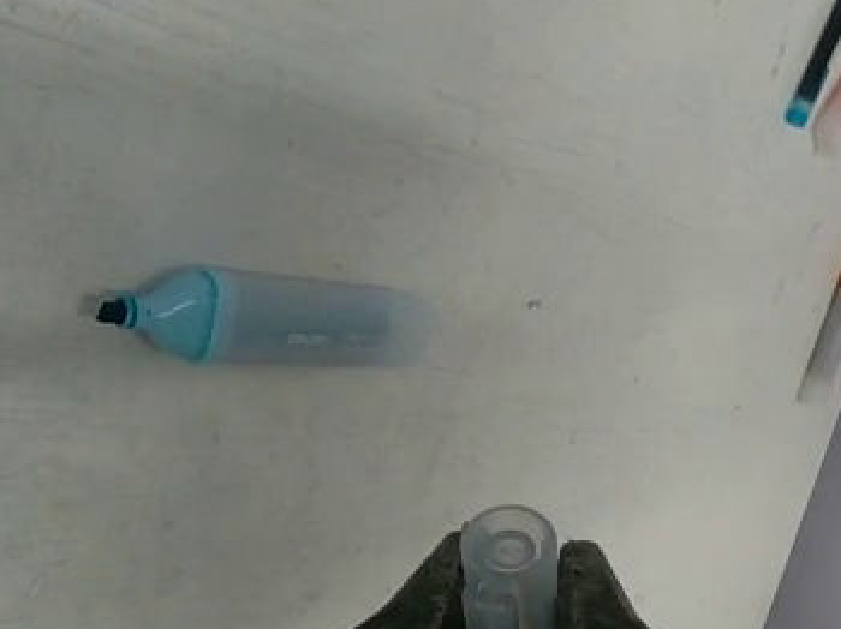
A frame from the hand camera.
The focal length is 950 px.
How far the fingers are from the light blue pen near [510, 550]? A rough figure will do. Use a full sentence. The light blue pen near [510, 550] is located 2 cm from the end effector's fingertips.
